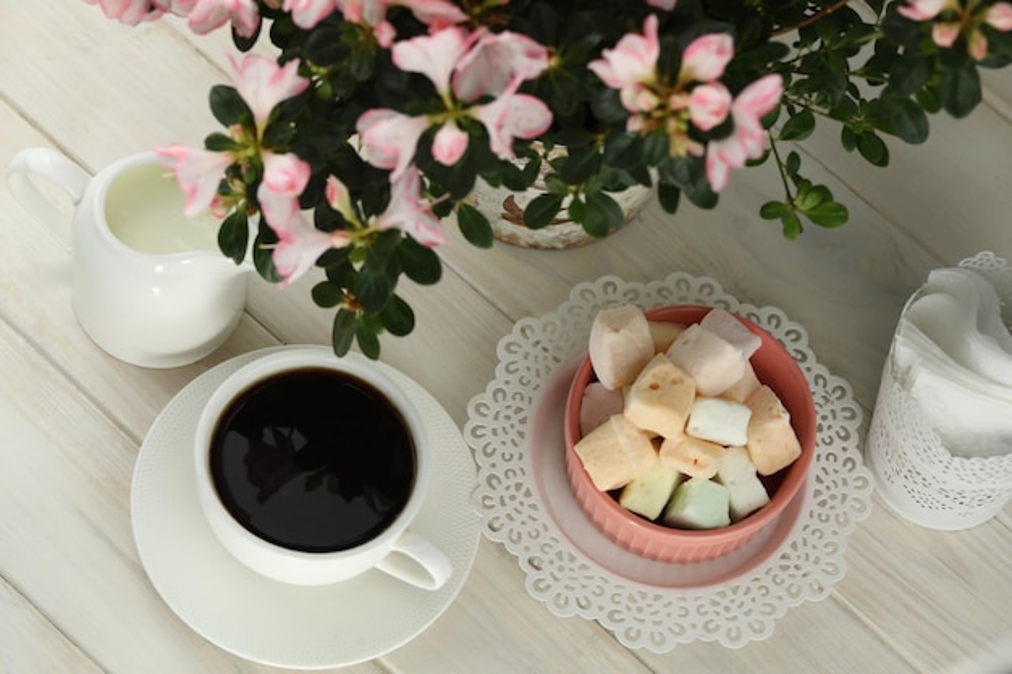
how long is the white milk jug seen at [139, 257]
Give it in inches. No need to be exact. 4 in.
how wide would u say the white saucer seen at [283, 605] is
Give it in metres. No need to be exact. 0.14 m.
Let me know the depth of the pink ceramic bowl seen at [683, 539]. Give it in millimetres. 905 mm.
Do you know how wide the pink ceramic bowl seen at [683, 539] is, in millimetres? 100 mm.
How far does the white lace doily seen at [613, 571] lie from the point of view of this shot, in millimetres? 939 mm.
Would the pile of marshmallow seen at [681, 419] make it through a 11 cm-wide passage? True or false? True.
